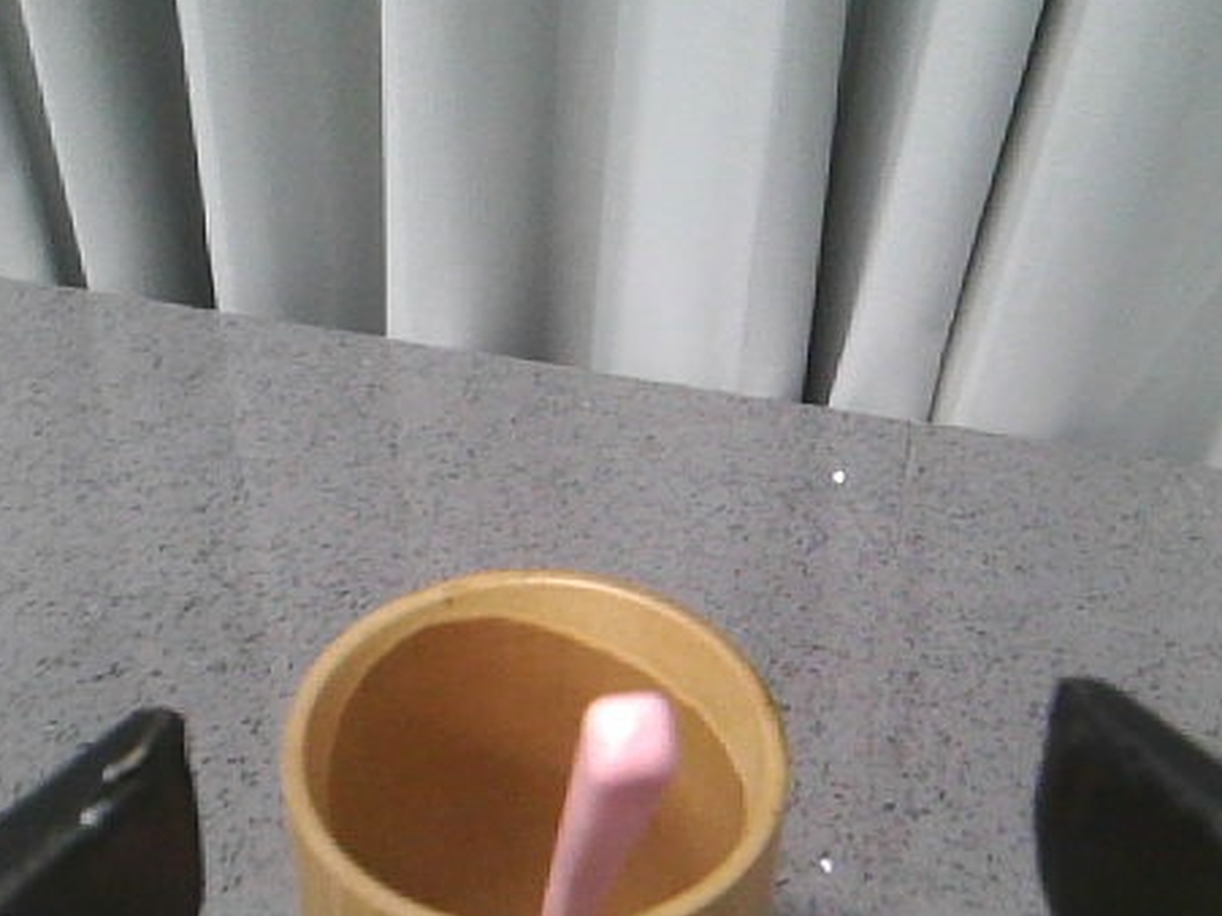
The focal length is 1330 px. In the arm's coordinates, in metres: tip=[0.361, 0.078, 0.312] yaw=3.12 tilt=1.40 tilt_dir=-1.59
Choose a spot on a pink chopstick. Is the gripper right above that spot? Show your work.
Pink chopstick: pixel (627, 752)
Spot straight below the gripper: (643, 795)
Error right in the picture ≈ -0.002 m
Error up in the picture ≈ -0.004 m
Picture right, in the arm's axes = (cos(yaw), sin(yaw)) = (cos(3.12), sin(3.12)) = (-1.000, 0.022)
Picture up, in the arm's axes = (-sin(yaw), cos(yaw)) = (-0.022, -1.000)
Move = error right × picture right + error up × picture up = -0.002 × (-1.000, 0.022) + (-0.004) × (-0.022, -1.000) = (0.002, 0.004) m
Goal = tip + move = (0.361, 0.078) + (0.002, 0.004) = (0.363, 0.082) m
Length of the move = √(0.002² + 0.004²) = 0.004 m
Lined up (within 0.02 m)? 0.004 < 0.02, so yes
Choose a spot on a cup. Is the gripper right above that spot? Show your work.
Cup: pixel (434, 724)
Spot straight below the gripper: (643, 795)
Error right in the picture ≈ -0.039 m
Error up in the picture ≈ 0.106 m
Picture right, in the arm's axes = (cos(yaw), sin(yaw)) = (cos(3.12), sin(3.12)) = (-1.000, 0.022)
Picture up, in the arm's axes = (-sin(yaw), cos(yaw)) = (-0.022, -1.000)
Move = error right × picture right + error up × picture up = -0.039 × (-1.000, 0.022) + 0.106 × (-0.022, -1.000) = (0.037, -0.107) m
Goal = tip + move = (0.361, 0.078) + (0.037, -0.107) = (0.398, -0.029) m
Length of the move = √(0.037² + (-0.107)²) = 0.113 m
Lined up (within 0.02 m)? 0.113 ≥ 0.02, so no
